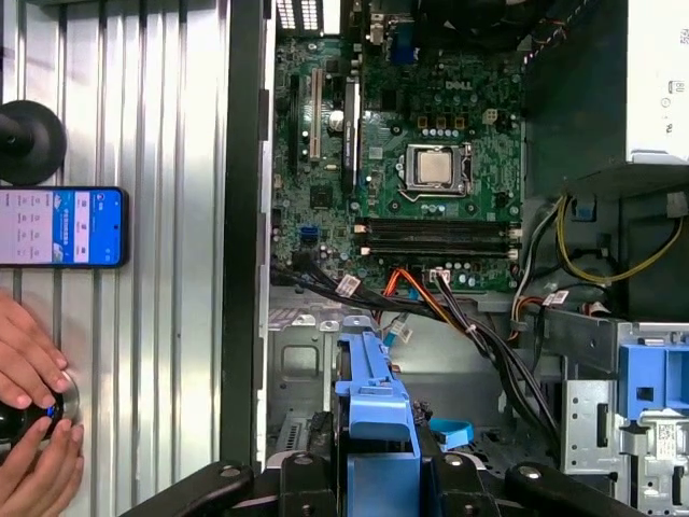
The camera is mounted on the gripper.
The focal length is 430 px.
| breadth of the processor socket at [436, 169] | 2.5 in |
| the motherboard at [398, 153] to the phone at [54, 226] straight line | 13.4 in |
